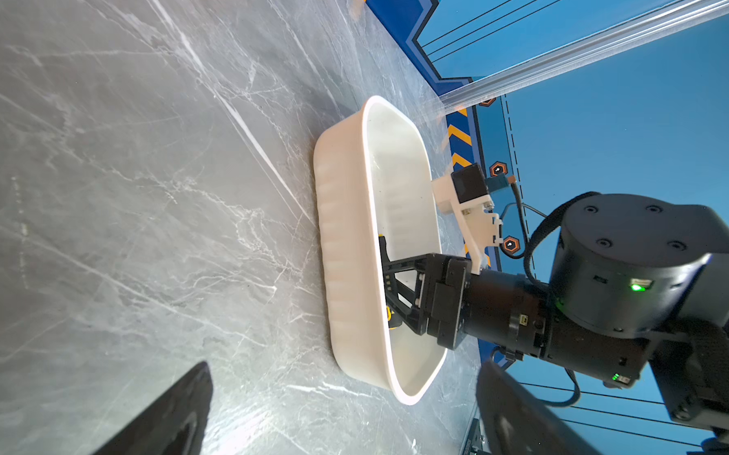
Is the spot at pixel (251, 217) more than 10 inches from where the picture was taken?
no
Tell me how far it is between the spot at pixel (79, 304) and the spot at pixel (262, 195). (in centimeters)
Roughly 11.3 centimeters in a straight line.
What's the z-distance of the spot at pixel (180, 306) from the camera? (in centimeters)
Around 14.3 centimeters.
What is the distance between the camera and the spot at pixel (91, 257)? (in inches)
About 4.5 inches.
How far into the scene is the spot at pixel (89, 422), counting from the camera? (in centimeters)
The spot at pixel (89, 422) sits about 10.9 centimeters away.
